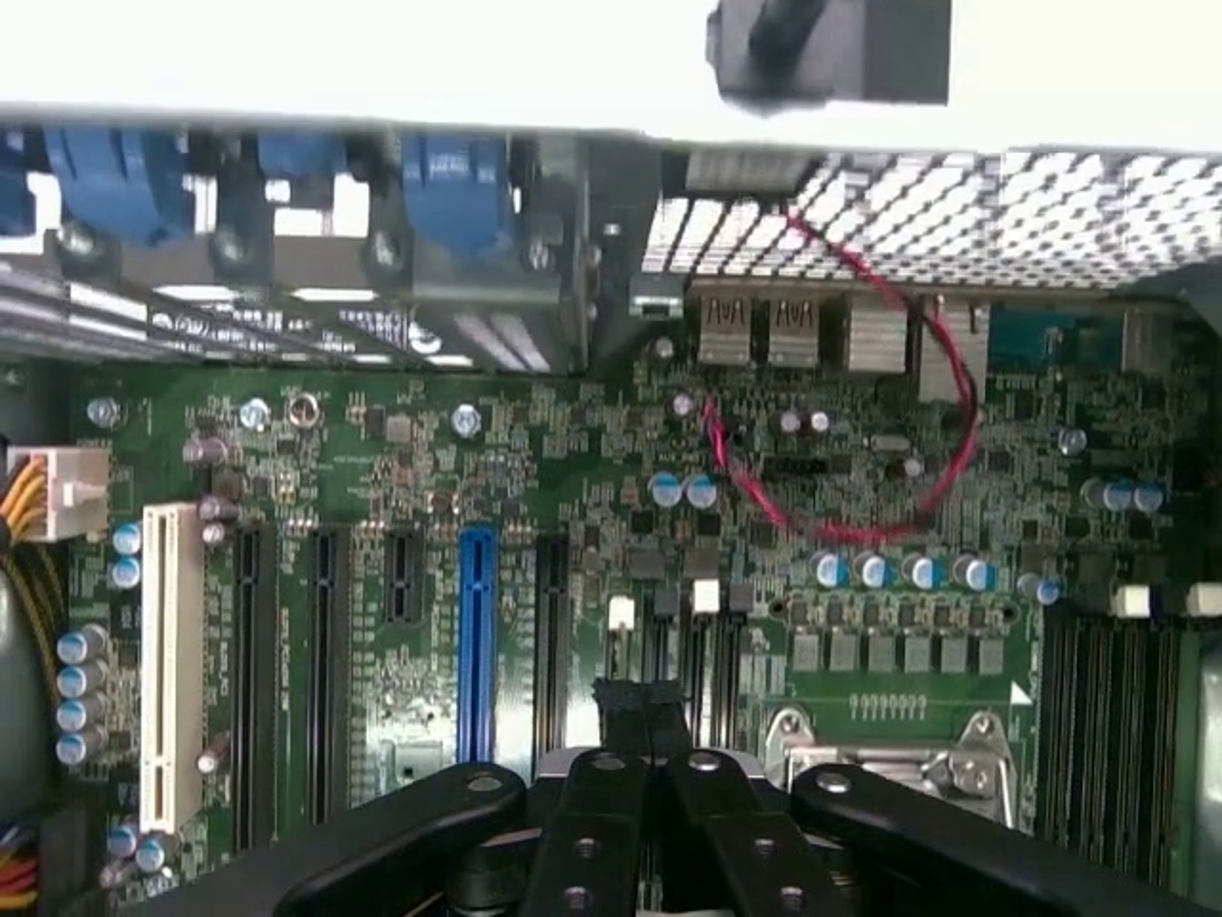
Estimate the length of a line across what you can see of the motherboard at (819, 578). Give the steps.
True size ≈ 30.8 cm
Endpoints: (110, 633), (1203, 549)
Size in pixels = √((1203 − 110)² + (633 − 549)²) = 1096 px
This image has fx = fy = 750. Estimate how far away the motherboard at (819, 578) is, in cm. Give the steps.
Depth = focal length × true size / size in pixels = 750 × 30.8 / 1096 = 21.1 cm
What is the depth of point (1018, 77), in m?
0.059
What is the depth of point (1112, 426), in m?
0.212
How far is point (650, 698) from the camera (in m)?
0.145
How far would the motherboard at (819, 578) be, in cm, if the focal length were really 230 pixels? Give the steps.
Depth = focal length × true size / size in pixels = 230 × 30.8 / 1096 = 6.5 cm
